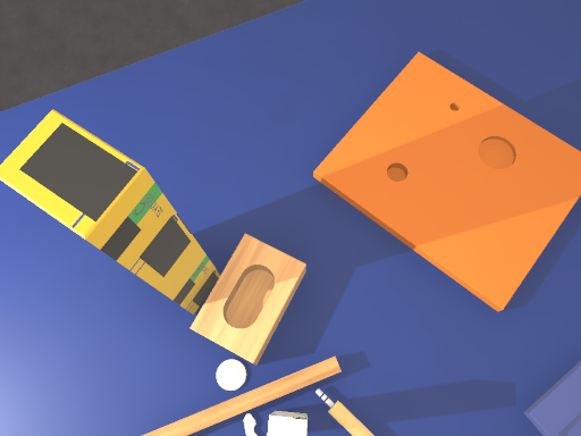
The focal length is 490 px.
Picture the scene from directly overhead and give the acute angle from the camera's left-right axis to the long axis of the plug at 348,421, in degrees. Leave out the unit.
43
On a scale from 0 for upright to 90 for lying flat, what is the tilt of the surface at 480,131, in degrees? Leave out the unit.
90
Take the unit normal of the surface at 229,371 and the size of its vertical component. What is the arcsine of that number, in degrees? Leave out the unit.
90
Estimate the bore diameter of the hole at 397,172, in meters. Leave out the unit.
0.015
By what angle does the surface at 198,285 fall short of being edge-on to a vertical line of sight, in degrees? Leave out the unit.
0
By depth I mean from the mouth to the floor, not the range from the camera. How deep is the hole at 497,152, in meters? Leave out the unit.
0.004
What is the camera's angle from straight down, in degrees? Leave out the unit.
20
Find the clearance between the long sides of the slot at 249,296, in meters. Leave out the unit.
0.023
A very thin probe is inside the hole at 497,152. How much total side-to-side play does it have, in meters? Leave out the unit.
0.028
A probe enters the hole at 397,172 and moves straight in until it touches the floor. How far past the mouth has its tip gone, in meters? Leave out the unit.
0.008
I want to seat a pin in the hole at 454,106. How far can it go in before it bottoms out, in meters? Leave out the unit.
0.007
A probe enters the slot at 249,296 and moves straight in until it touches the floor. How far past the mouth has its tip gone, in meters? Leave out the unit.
0.015
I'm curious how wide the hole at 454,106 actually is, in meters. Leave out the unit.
0.007
